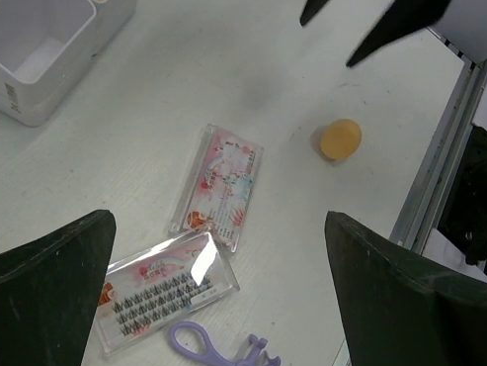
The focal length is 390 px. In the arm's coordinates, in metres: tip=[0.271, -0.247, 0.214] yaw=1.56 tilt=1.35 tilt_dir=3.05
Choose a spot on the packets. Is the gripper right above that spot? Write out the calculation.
Packets: at (161, 290)
Going straight down, the gripper lands at: (140, 294)
Error right in the picture ≈ 0.016 m
Error up in the picture ≈ 0.004 m
Picture right, in the arm's axes = (cos(yaw), sin(yaw)) = (cos(1.56), sin(1.56)) = (0.011, 1.000)
Picture up, in the arm's axes = (-sin(yaw), cos(yaw)) = (-1.000, 0.011)
Move = error right · picture right + error up · picture up = 0.016 · (0.011, 1.000) + 0.004 · (-1.000, 0.011) = (-0.004, 0.016) m
Target = tip + move = (0.271, -0.247) + (-0.004, 0.016) = (0.267, -0.231) m
Length of the move = √((-0.004)² + 0.016²) = 0.016 m
Lined up (within 0.02 m)? 0.016 < 0.02, so yes
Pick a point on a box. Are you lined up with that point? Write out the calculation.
Box: at (23, 95)
Going straight down, the gripper lands at: (140, 294)
Error right in the picture ≈ -0.109 m
Error up in the picture ≈ 0.127 m
Picture right, in the arm's axes = (cos(yaw), sin(yaw)) = (cos(1.56), sin(1.56)) = (0.011, 1.000)
Picture up, in the arm's axes = (-sin(yaw), cos(yaw)) = (-1.000, 0.011)
Move = error right · picture right + error up · picture up = -0.109 · (0.011, 1.000) + 0.127 · (-1.000, 0.011) = (-0.128, -0.108) m
Target = tip + move = (0.271, -0.247) + (-0.128, -0.108) = (0.143, -0.355) m
Length of the move = √((-0.128)² + (-0.108)²) = 0.167 m
Lined up (within 0.02 m)? 0.167 ≥ 0.02, so no
